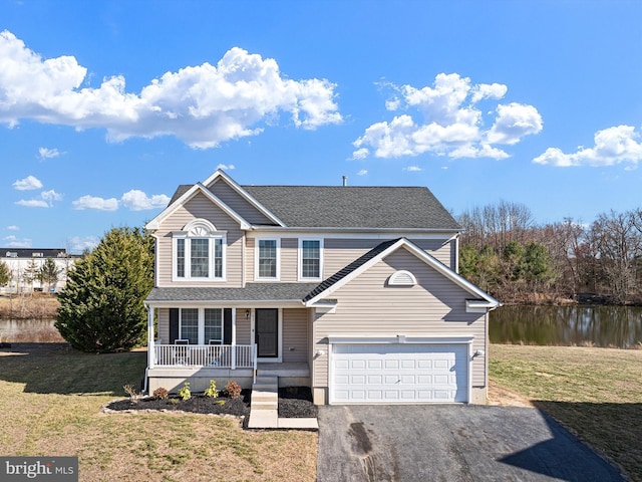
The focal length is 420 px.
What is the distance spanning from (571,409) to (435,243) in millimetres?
6828

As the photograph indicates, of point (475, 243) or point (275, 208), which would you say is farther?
point (475, 243)

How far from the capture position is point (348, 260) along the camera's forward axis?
15953 mm

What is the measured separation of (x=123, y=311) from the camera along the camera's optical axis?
20734mm

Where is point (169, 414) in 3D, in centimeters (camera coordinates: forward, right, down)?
(1141, -413, 470)

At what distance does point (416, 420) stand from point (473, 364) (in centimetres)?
267

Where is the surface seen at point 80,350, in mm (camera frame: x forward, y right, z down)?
(21000, -11998, 5485)

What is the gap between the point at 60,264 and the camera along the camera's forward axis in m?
77.7

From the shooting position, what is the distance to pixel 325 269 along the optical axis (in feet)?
52.2

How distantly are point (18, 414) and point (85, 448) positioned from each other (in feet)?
12.8

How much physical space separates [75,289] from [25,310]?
22.5 meters

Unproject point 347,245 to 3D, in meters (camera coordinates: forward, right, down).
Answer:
(15.98, 1.01, 0.17)

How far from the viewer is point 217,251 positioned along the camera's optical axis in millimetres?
14797

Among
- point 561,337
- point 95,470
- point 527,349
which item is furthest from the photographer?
point 561,337

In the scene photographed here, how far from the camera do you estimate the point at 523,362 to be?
1872 cm

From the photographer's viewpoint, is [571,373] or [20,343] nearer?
[571,373]

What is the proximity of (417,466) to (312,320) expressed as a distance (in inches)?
213

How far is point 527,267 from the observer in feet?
159

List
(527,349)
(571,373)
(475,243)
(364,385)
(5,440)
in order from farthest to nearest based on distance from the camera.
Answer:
1. (475,243)
2. (527,349)
3. (571,373)
4. (364,385)
5. (5,440)

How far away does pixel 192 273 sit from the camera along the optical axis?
14781mm

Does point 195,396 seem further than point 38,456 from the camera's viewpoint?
Yes

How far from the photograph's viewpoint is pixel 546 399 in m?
13.1

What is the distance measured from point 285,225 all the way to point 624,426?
38.2 ft
